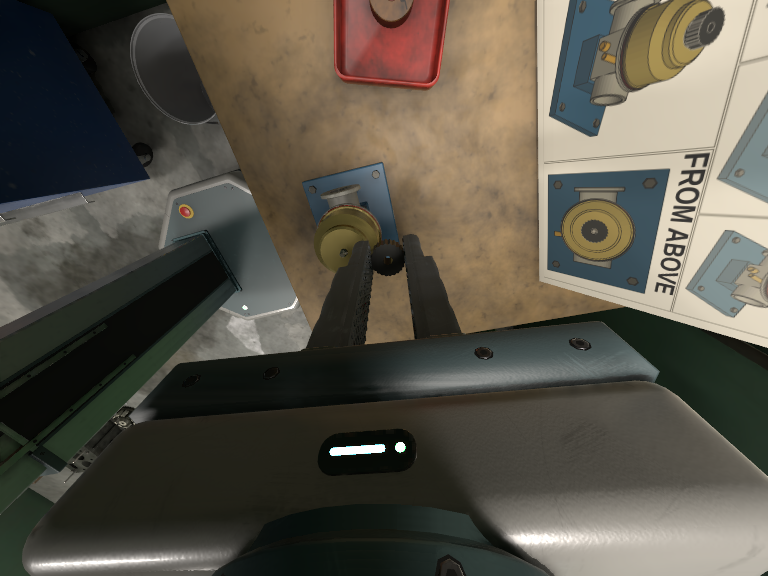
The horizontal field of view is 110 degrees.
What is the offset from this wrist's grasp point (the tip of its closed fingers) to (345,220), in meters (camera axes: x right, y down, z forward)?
(-0.038, -0.035, 0.042)

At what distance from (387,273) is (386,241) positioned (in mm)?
24

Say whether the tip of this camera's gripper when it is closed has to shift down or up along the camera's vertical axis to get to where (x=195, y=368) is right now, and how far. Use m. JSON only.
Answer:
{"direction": "down", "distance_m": 0.052}

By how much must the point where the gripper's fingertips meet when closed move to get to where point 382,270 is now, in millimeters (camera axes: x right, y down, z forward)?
(-4, 14, -6)

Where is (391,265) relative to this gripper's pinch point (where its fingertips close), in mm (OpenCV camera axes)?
(3, 11, -8)

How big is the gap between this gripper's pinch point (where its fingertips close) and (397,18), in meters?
0.218

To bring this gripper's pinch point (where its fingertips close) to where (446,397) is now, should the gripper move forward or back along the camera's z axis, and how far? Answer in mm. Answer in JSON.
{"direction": "back", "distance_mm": 145}

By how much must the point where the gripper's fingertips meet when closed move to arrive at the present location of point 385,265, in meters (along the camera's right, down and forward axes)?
(-0.002, 0.011, -0.008)

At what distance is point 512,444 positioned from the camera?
49mm

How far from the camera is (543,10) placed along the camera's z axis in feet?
0.813

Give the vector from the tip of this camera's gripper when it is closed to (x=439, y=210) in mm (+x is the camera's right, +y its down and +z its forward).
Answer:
(68, -72, 140)

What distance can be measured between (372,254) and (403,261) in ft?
0.076

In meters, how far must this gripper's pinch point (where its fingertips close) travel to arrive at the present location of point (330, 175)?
0.167

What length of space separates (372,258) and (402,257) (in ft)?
0.071

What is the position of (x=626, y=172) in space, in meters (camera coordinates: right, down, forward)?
(0.224, -0.107, 0.250)

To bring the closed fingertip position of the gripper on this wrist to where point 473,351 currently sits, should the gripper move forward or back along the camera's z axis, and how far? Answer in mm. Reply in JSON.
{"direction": "back", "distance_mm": 134}

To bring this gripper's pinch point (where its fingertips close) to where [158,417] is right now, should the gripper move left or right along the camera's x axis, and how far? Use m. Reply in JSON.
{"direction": "left", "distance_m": 0.061}

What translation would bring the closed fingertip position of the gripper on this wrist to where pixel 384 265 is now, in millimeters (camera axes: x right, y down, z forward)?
(-2, 11, -8)

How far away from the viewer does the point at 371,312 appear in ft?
1.385

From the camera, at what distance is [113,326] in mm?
612
